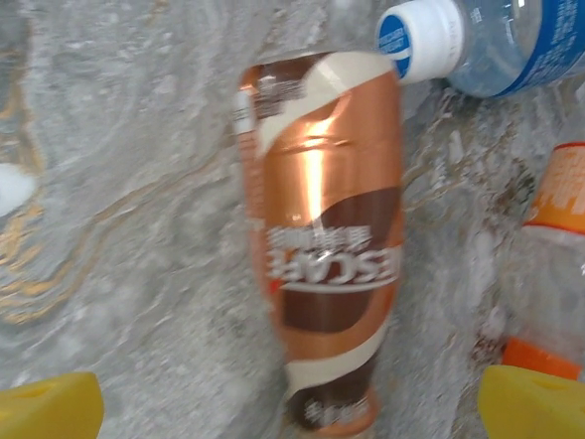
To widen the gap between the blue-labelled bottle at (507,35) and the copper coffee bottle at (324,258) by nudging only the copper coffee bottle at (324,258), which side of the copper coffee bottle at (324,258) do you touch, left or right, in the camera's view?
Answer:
right
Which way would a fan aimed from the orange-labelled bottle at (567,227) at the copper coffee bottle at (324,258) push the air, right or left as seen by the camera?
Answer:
left
